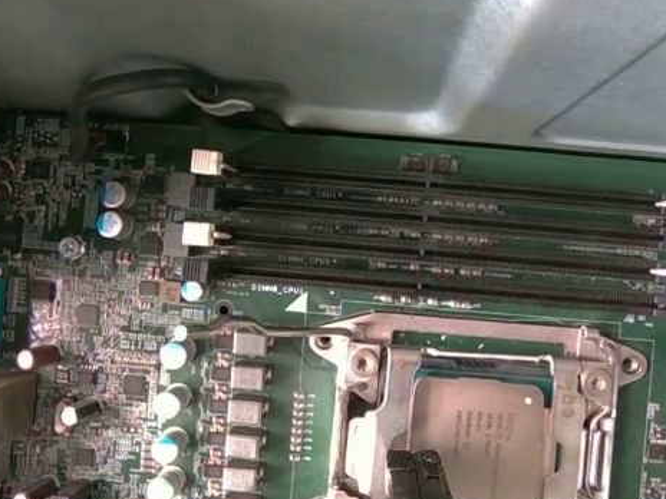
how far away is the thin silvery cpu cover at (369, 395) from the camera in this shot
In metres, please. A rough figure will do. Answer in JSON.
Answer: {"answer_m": 0.17}
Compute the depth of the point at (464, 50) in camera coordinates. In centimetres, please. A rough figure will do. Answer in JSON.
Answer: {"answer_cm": 11}
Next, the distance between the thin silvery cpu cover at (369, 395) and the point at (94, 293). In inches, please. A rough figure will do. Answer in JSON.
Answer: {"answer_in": 4}
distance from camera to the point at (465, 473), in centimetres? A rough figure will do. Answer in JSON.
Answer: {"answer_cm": 17}
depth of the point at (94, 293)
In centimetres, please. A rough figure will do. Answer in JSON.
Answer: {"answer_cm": 18}
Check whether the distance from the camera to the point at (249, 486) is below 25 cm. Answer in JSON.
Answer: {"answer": true}
